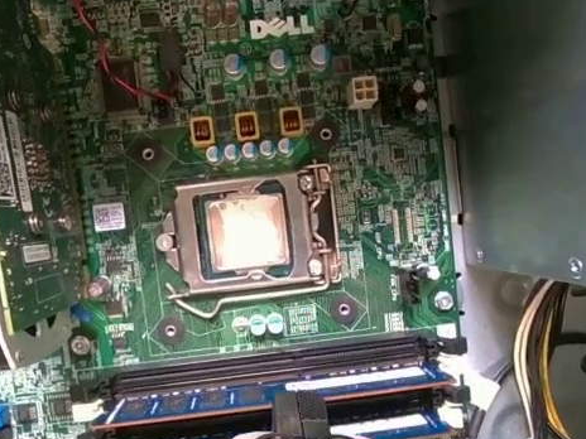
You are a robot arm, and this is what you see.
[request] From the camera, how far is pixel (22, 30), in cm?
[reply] 17.5 cm
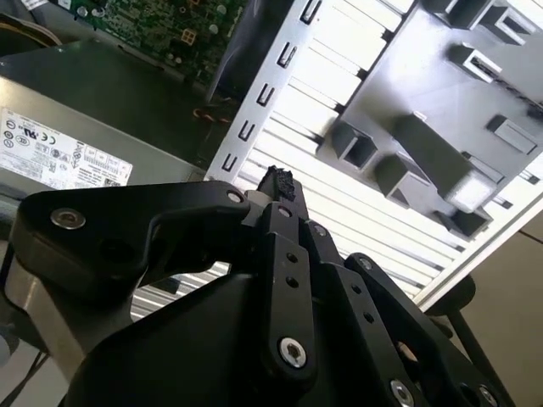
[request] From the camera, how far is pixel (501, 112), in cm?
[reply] 34.2 cm
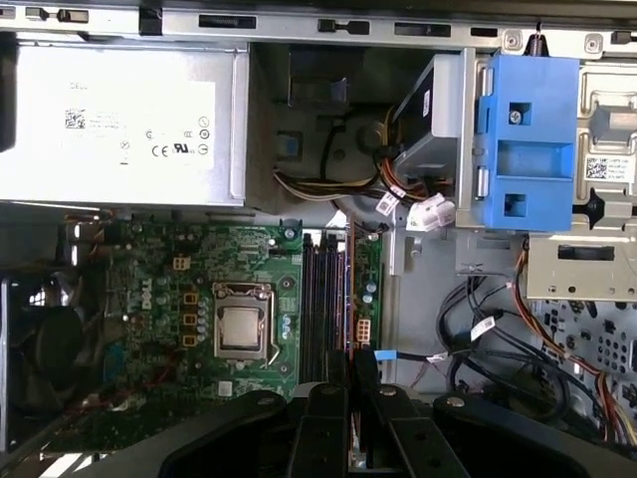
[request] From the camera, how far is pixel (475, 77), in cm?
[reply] 19.0 cm
